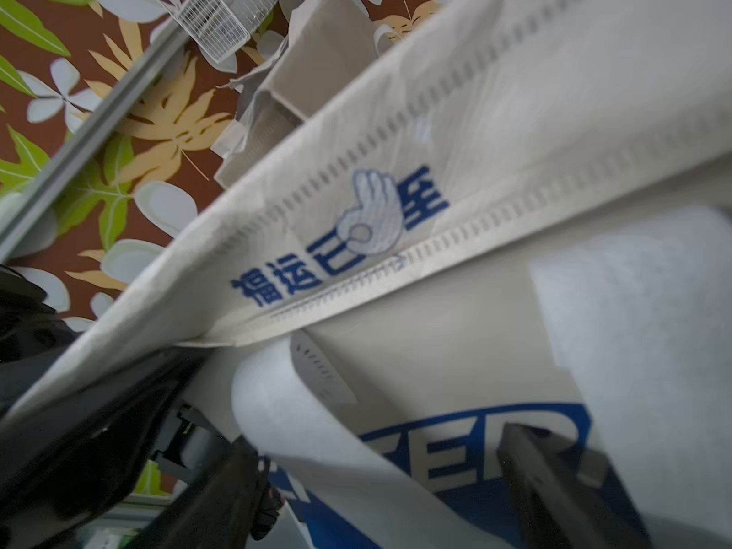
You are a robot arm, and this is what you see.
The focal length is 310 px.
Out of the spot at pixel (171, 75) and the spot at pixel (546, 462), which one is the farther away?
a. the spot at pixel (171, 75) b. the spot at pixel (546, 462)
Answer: a. the spot at pixel (171, 75)
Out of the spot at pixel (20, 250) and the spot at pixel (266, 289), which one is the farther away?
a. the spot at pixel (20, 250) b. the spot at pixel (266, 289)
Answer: a. the spot at pixel (20, 250)
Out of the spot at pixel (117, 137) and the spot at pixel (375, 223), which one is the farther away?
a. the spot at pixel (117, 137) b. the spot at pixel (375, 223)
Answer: a. the spot at pixel (117, 137)
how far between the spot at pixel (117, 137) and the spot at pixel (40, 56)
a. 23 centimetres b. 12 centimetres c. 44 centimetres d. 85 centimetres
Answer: b. 12 centimetres
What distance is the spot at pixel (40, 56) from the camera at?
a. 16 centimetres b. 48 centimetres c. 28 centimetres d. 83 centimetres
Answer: b. 48 centimetres
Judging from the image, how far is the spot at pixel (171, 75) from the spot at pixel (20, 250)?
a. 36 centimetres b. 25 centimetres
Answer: a. 36 centimetres
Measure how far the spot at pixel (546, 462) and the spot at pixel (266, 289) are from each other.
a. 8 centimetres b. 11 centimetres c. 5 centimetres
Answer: a. 8 centimetres
